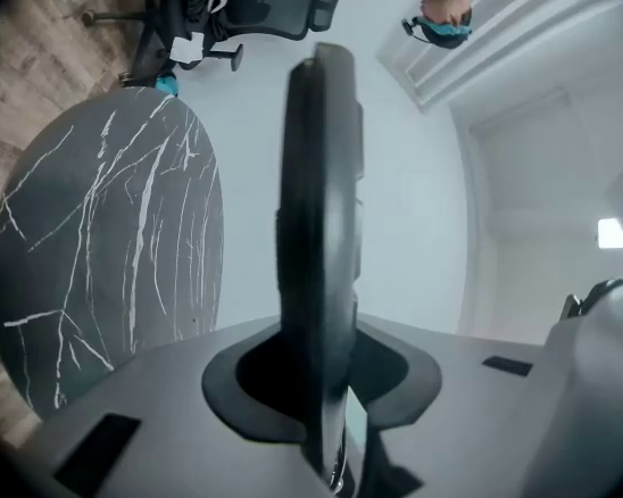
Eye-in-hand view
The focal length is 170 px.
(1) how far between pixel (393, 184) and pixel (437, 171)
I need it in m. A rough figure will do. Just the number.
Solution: 0.50
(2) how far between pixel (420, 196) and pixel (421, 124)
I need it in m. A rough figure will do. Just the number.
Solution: 0.64
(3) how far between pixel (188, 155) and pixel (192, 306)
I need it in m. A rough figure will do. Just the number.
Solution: 0.42
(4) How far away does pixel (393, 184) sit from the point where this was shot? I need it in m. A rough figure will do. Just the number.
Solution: 0.95
